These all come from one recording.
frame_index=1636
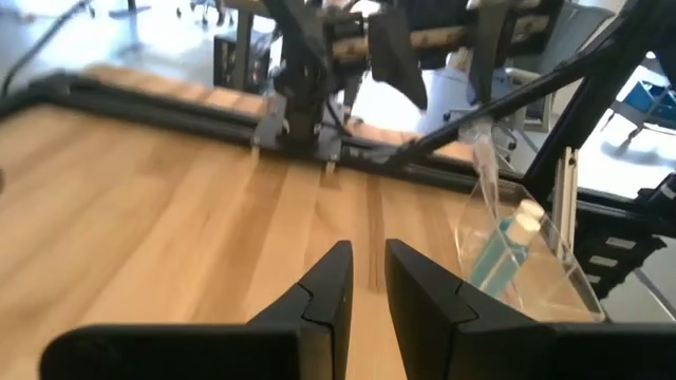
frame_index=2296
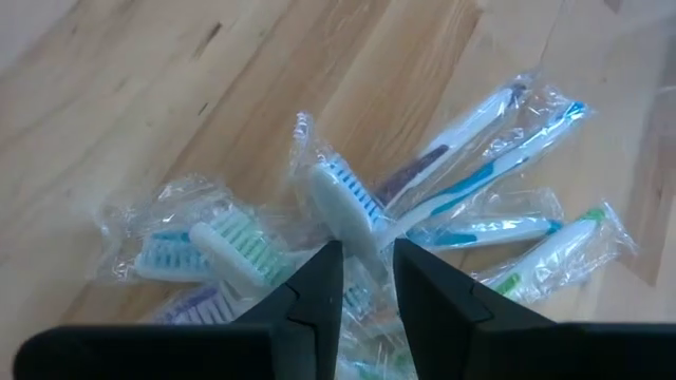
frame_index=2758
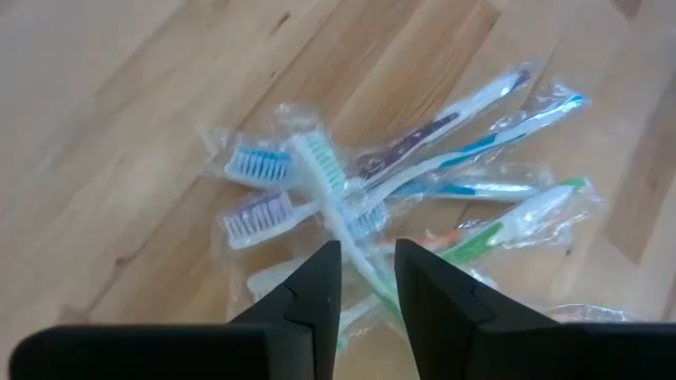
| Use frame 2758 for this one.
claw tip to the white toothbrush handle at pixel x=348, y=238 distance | 4.8 cm |
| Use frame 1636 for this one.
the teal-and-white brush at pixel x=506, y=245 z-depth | 30.8 cm |
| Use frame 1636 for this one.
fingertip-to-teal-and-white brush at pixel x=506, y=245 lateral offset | Right 14.0 cm |
